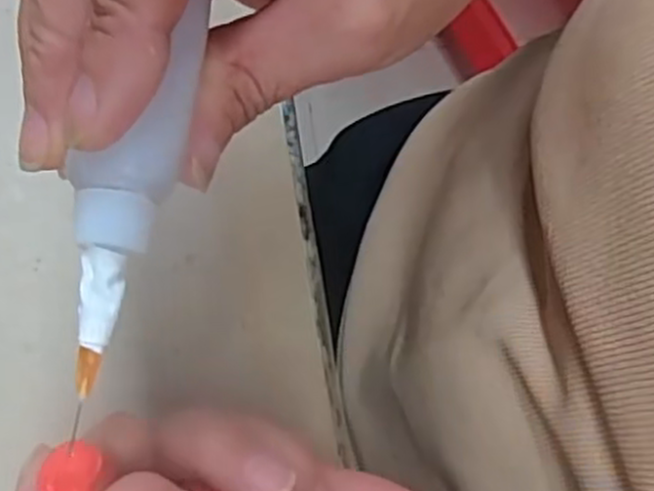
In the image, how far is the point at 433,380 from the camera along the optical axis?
0.968 ft

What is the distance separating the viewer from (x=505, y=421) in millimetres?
280

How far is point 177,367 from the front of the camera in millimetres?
251

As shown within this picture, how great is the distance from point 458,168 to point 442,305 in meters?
0.07

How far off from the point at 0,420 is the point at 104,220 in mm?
119

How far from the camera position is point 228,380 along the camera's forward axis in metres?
0.26

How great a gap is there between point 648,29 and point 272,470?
16.7cm

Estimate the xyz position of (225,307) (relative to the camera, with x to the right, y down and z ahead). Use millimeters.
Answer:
(-35, 22, 266)

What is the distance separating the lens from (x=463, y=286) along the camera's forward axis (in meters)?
0.29

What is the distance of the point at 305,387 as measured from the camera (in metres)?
0.26

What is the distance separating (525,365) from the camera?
26.9 cm

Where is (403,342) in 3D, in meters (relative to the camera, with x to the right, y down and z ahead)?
(0.031, 0.040, 0.319)

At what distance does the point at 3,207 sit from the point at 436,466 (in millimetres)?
188

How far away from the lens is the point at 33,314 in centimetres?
24.8

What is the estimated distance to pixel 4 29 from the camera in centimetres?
28.9

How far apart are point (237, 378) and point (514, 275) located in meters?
0.10

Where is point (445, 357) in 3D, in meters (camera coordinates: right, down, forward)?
(0.043, 0.042, 0.291)

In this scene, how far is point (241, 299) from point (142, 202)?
0.382 feet
